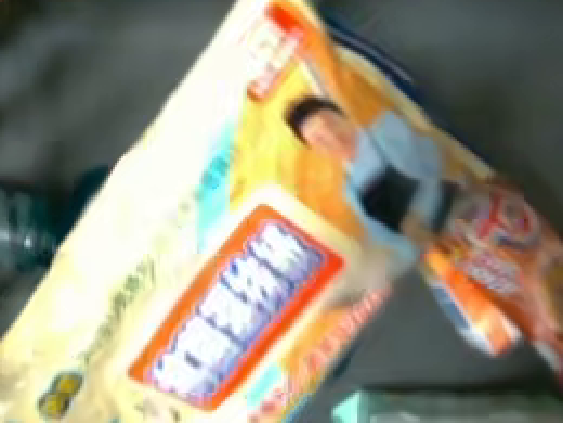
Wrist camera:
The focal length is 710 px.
range offset the surface at column 375, row 42 behind the surface at column 219, row 174: 11 cm
the surface at column 139, row 126 camera depth: 32 cm
depth reading for the surface at column 48, row 187: 31 cm
viewer distance to the surface at column 27, row 165: 31 cm
